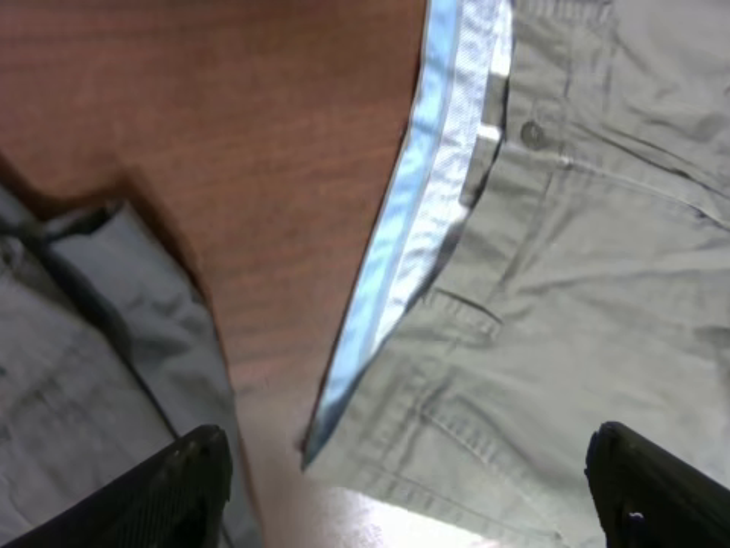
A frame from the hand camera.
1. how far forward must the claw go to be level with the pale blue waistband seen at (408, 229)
About 0.203 meters.
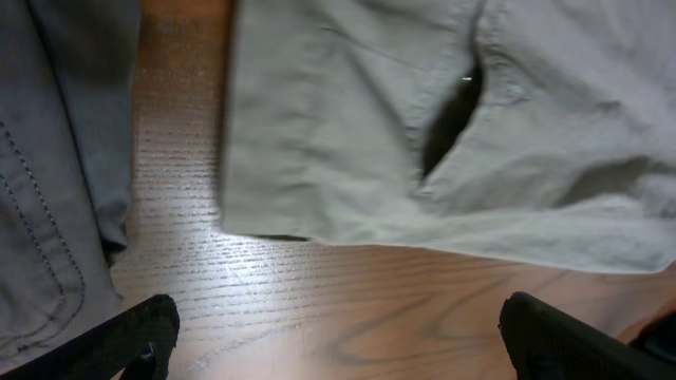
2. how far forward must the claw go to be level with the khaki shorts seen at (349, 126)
About 0.118 meters.
